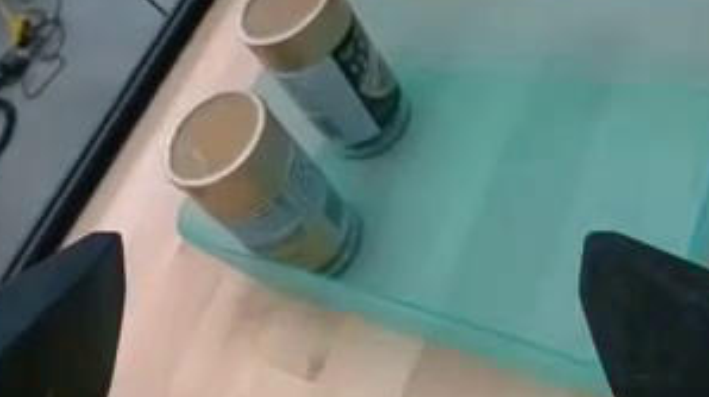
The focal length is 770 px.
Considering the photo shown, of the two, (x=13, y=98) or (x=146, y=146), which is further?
(x=13, y=98)

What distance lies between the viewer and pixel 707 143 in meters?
0.386

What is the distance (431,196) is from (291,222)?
3.57 inches

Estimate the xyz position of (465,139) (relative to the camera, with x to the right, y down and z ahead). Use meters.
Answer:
(0.062, -0.035, 0.450)

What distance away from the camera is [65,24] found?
2449 mm

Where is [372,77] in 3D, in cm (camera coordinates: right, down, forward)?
(0.9, -6.9, 43.5)

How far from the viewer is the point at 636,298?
95mm

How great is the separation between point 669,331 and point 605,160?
1.082 ft

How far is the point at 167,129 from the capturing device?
574mm

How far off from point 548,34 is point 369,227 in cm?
14.6

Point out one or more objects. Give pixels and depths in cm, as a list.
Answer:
- teal tray (581,179): 40.5 cm

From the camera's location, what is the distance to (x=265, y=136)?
359 millimetres

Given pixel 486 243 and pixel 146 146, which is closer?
pixel 486 243

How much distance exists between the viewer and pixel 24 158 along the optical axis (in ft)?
7.032

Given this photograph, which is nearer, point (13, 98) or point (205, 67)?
point (205, 67)

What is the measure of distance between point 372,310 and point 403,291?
0.029 m

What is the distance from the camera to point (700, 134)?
15.38 inches

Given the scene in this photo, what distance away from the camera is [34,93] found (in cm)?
231.0
